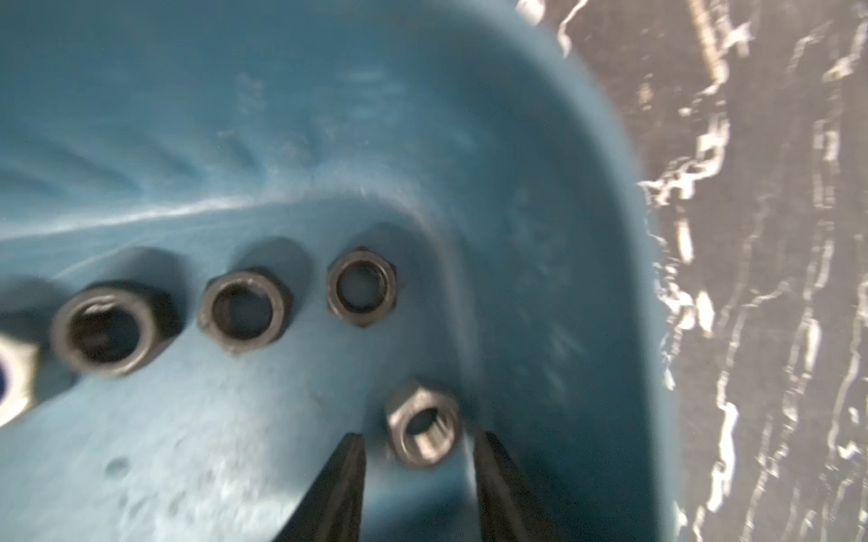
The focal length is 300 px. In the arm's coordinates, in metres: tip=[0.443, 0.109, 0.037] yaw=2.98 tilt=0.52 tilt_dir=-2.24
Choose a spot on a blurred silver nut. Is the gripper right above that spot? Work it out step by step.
Blurred silver nut: at (422, 428)
Spot straight below the gripper: (416, 433)
Error right in the image ≈ 0.003 m
Error up in the image ≈ 0.000 m
Image right, in the arm's axes = (cos(yaw), sin(yaw)) = (cos(2.98), sin(2.98)) = (-0.987, 0.161)
Image up, in the arm's axes = (-sin(yaw), cos(yaw)) = (-0.161, -0.987)
Move = error right × image right + error up × image up = 0.003 × (-0.987, 0.161) + 0.000 × (-0.161, -0.987) = (-0.003, 0.000) m
New position = tip + move = (0.443, 0.109) + (-0.003, 0.000) = (0.440, 0.109) m
Length of the move = √((-0.003)² + 0.000²) = 0.003 m
Lined up (within 0.02 m)? 0.003 < 0.02, so yes
